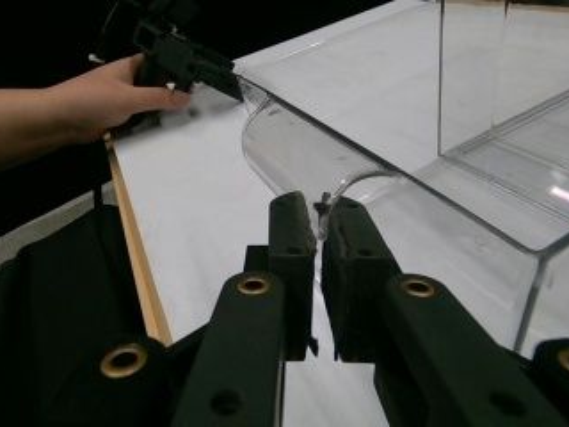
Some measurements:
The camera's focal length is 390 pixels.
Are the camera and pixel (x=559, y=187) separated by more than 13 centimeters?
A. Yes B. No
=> A.
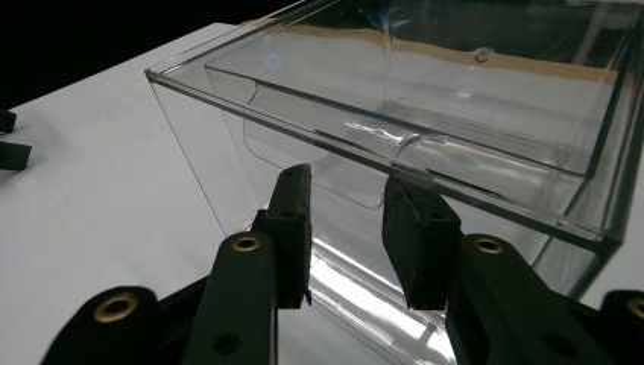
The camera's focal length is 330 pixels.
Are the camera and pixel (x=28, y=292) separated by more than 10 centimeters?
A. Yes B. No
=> A.
